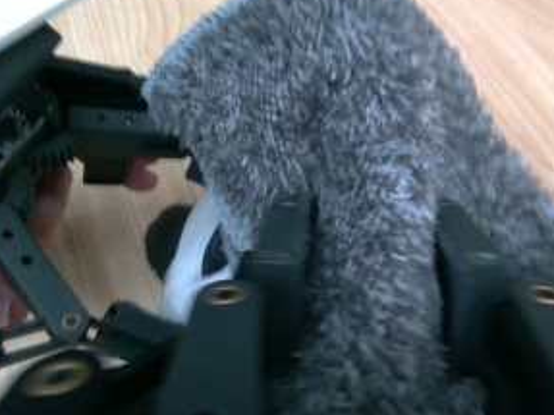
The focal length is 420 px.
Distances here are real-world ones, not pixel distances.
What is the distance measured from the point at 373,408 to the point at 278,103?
0.223ft

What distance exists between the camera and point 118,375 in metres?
0.063

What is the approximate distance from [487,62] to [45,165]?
0.253m

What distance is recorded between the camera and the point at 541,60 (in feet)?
0.819

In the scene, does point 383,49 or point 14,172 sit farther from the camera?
point 14,172

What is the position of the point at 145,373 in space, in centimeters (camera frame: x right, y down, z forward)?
(-2.0, 2.5, 6.6)

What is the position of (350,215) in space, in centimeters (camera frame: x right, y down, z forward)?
(1.5, 0.2, 8.5)

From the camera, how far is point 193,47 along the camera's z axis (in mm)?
105

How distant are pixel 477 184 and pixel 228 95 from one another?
67 mm

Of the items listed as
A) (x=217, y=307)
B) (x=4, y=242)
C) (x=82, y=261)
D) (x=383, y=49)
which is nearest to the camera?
(x=217, y=307)

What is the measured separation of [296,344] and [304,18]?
0.240ft

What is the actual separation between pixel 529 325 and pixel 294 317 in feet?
0.128

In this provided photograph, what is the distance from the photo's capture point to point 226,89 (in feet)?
0.340

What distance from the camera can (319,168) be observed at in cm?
9.4

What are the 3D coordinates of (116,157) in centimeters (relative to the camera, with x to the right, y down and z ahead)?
(-6.7, -2.1, 18.5)

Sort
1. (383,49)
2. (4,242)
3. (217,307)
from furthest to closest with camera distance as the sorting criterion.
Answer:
1. (4,242)
2. (383,49)
3. (217,307)

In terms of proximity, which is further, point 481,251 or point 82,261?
point 82,261

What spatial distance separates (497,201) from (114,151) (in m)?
0.146

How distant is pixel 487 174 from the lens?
10.5 centimetres

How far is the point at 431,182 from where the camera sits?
8.5cm

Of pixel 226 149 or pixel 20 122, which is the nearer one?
pixel 226 149

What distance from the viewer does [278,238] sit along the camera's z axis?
82 mm

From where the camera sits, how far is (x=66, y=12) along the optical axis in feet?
1.154
